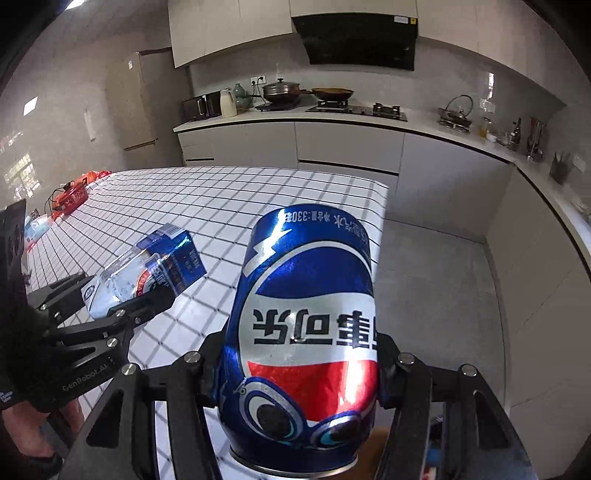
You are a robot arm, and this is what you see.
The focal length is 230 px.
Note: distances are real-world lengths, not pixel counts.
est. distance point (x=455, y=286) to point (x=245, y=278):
1515 mm
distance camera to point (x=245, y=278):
94 mm
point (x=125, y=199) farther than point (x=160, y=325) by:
304 mm
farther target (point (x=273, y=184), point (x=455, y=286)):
Point (x=455, y=286)
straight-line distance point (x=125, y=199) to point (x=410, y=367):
785 mm
